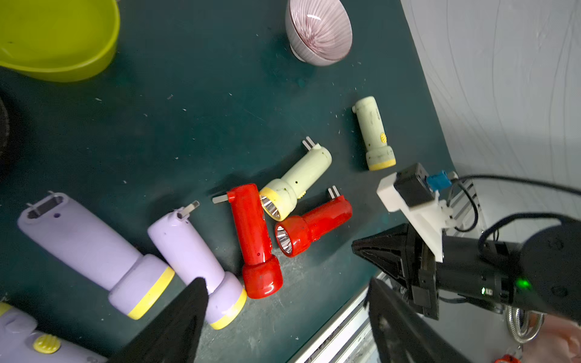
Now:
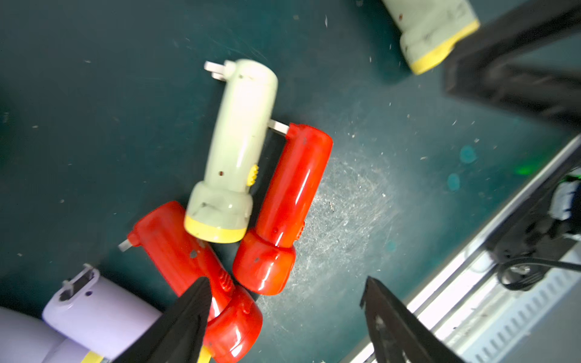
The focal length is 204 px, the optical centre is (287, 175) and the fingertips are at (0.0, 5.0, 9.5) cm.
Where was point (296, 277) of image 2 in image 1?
[296, 263]
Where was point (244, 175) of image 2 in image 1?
[302, 190]
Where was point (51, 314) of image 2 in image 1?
[165, 225]
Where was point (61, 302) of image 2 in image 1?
[178, 218]
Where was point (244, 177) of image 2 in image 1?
[301, 191]
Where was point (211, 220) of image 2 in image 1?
[285, 198]
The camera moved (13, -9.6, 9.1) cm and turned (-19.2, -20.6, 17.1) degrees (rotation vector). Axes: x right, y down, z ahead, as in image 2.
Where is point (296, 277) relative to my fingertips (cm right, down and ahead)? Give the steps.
Match in image 1: (296, 263)
Lens distortion: small
Without the rotation = (296, 263) rotated by (19.2, 20.6, -17.1) degrees = (387, 177)
Shift in y = 177 − 277 = -100 px
Pixels from centre = 177 − 175 = 2 px
Depth = (focal length × move down − pixels from centre × move ahead) ÷ shift = (204 × (-9.6) − 2 × 9.1) ÷ (-100) = (-1958.4 − 18.2) ÷ (-100) = -1976.6 ÷ (-100) = 19.8 cm
Right of the camera ≈ 0.9 cm
Down from the camera ≈ 9.3 cm
Offset = (right, down, depth) − fingertips = (0.9, 9.3, 19.8) − (0.0, 5.0, 9.5) = (0.9, 4.3, 10.3) cm
Between the fingers? no
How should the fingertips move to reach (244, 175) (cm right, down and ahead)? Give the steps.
Match in image 1: (302, 190)
Lens distortion: small
Without the rotation = (302, 190) rotated by (19.2, 20.6, -17.1) degrees = (376, 100)
Shift in x = 376 − 244 = 132 px
Pixels from centre = 376 − 287 = 89 px
Depth = (focal length × move right − pixels from centre × move ahead) ÷ shift = (204 × 13 − 89 × 9.1) ÷ 132 = (2652 − 809.9) ÷ 132 = 1842.1 ÷ 132 = 14.0 cm
Right of the camera = (x − centre x) × depth ÷ focal length = (244 − 287) × 14.0 ÷ 204 = -3.0 cm
Down from the camera = (y − centre y) × depth ÷ focal length = (175 − 175) × 14.0 ÷ 204 = 0.0 cm
Offset = (right, down, depth) − fingertips = (-3.0, 0.0, 14.0) − (0.0, 5.0, 9.5) = (-3.0, -5.0, 4.5) cm
Between the fingers? no
